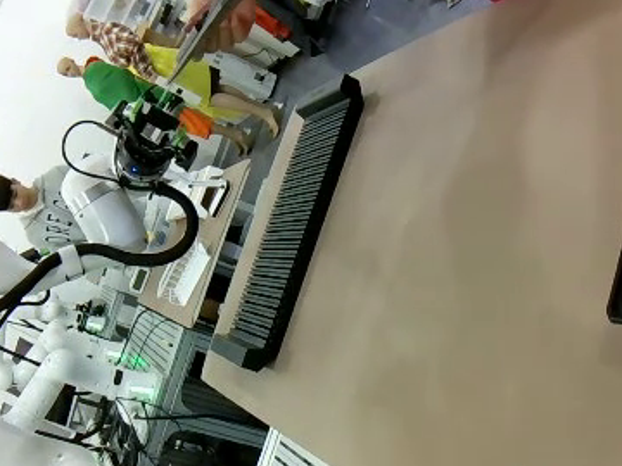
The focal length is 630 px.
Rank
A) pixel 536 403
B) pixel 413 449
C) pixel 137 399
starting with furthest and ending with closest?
pixel 137 399 > pixel 413 449 > pixel 536 403

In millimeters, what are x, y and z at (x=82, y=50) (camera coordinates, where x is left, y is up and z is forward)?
(1860, 1536, 4740)

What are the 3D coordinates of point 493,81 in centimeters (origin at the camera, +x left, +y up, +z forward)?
(-20.7, 17.7, 68.0)

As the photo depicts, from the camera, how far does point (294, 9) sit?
4253 millimetres

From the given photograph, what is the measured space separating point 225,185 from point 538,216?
5.729 feet

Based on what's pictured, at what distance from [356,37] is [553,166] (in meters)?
3.652

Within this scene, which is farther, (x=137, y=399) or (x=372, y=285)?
(x=137, y=399)

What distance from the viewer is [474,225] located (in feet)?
2.021

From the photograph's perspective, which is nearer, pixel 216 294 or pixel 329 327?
pixel 329 327

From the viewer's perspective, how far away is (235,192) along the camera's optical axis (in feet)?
6.906

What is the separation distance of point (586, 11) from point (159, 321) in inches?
84.12

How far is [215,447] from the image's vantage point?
241.4 centimetres

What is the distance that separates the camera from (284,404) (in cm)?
83.0

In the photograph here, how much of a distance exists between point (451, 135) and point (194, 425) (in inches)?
64.39

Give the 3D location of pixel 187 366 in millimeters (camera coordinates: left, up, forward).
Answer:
(429, -457, 2080)

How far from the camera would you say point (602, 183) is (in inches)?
18.91

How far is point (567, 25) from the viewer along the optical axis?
0.594m

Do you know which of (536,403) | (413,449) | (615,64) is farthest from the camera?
(413,449)

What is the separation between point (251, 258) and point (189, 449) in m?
1.456

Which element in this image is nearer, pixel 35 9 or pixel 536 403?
pixel 536 403

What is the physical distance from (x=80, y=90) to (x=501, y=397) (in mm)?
4932

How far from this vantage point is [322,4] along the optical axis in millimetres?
4169

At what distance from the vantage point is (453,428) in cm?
52.5
